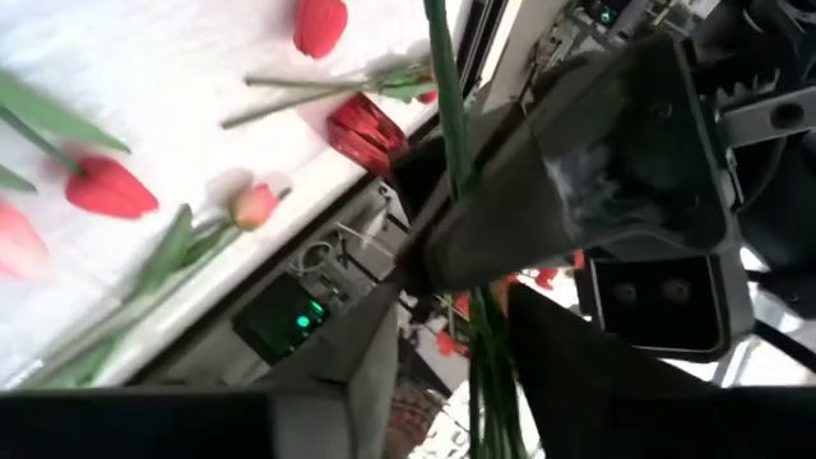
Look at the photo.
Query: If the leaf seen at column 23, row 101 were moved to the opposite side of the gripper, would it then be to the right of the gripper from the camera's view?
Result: Yes
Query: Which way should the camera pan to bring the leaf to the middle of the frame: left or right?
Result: Left
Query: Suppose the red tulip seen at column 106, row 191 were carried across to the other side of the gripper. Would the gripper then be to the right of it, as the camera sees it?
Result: No
